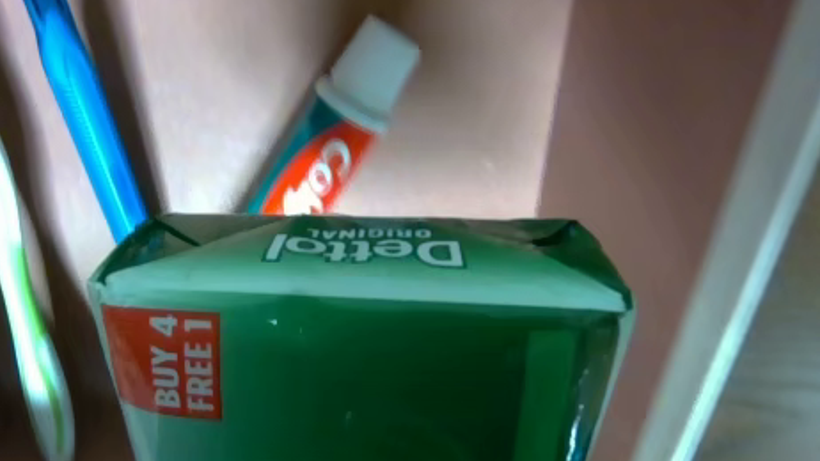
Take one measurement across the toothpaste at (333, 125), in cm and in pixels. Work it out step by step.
True span ≈ 2.1 cm
Endpoints: (305, 110), (370, 146)
Span in pixels = √((370 - 305)² + (146 - 110)²) = 74 px
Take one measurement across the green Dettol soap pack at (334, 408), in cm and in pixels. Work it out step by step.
True span ≈ 4.9 cm
Endpoints: (123, 408), (602, 408)
Span in pixels = 602 - 123 = 479 px
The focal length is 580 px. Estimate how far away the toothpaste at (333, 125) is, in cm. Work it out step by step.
Distance = focal length × true span / span in pixels = 580 × 2.1 / 74 = 16.5 cm
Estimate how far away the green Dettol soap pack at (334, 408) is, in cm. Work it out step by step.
Distance = focal length × true span / span in pixels = 580 × 4.9 / 479 = 5.9 cm
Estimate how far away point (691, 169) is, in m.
0.112
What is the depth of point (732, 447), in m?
0.259
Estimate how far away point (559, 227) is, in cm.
7.2
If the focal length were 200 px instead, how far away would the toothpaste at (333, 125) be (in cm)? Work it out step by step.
Distance = focal length × true span / span in pixels = 200 × 2.1 / 74 = 5.7 cm
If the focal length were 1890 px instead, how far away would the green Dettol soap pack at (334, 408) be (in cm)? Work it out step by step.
Distance = focal length × true span / span in pixels = 1890 × 4.9 / 479 = 19.3 cm
